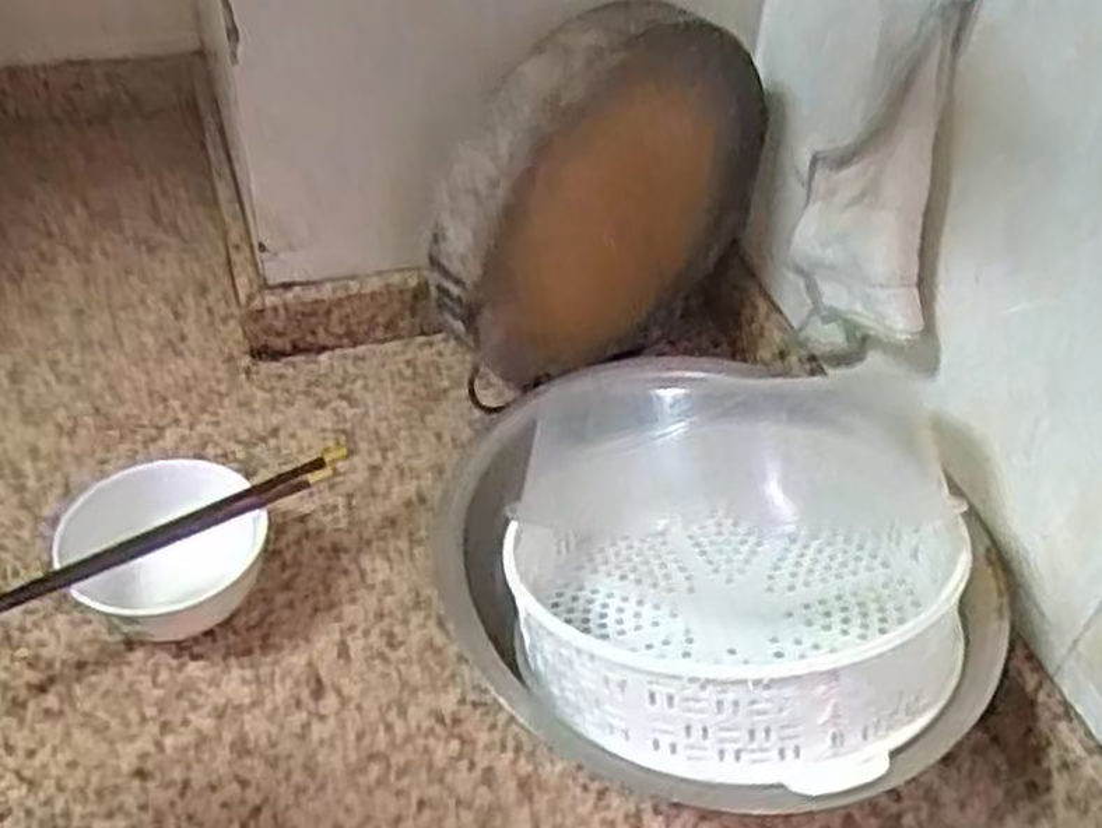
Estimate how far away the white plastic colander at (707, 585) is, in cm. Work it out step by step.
Endpoints: (500, 560), (972, 560)
Physical span ≈ 24.7 cm
Span in the image = 972 - 500 = 472 px
Focal length ≈ 1080 px
Depth = focal length · physical span / span in the image = 1080 · 24.7 / 472 = 56.5 cm
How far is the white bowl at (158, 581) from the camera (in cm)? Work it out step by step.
Endpoints: (50, 549), (264, 549)
Physical span ≈ 11.7 cm
Span in the image = 264 - 50 = 214 px
Depth = focal length · physical span / span in the image = 1080 · 11.7 / 214 = 59.0 cm
